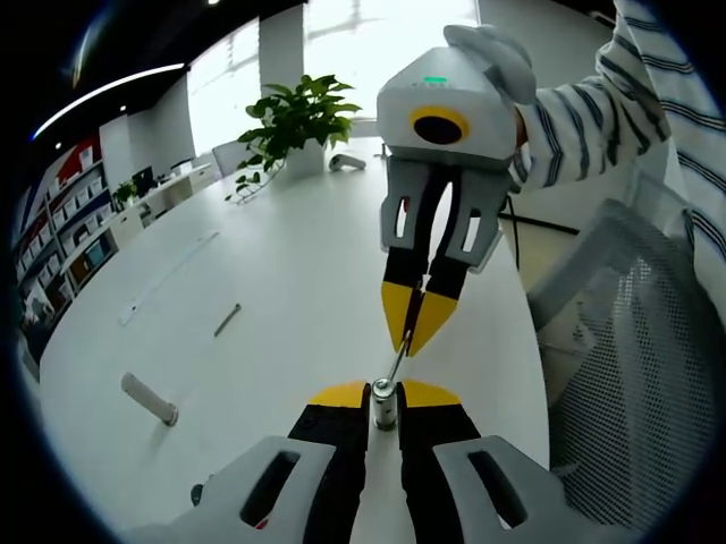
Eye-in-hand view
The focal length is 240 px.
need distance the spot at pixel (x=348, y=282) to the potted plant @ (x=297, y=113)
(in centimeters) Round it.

About 65 centimeters, straight-line.

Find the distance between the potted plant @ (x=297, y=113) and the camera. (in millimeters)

It's about 598 millimeters away.

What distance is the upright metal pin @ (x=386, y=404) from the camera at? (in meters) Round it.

Approximately 0.12 meters.

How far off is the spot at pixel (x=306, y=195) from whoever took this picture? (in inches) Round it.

Roughly 22 inches.

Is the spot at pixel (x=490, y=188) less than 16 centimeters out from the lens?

yes

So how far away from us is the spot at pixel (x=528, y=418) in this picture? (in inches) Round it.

Somewhere near 6 inches.

